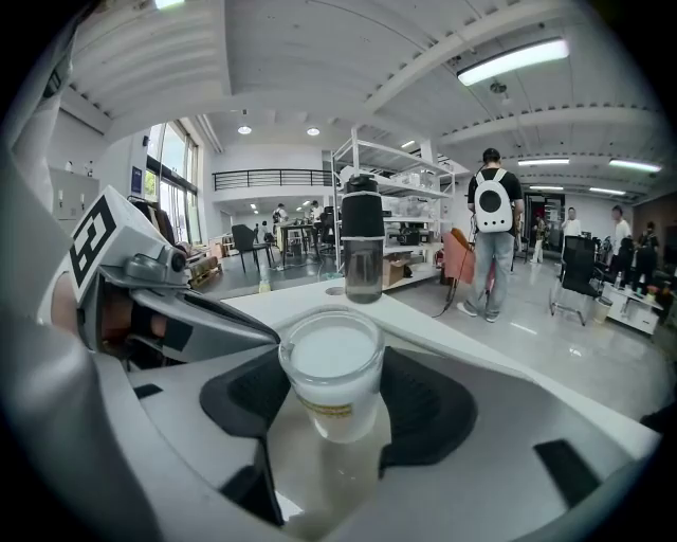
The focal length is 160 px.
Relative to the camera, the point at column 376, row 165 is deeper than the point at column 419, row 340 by 198 cm.
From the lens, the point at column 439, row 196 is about 224 cm away.
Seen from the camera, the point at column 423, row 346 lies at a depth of 19 cm.
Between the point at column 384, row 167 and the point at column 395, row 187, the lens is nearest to the point at column 395, row 187.
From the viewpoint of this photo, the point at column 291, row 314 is 30 cm away.
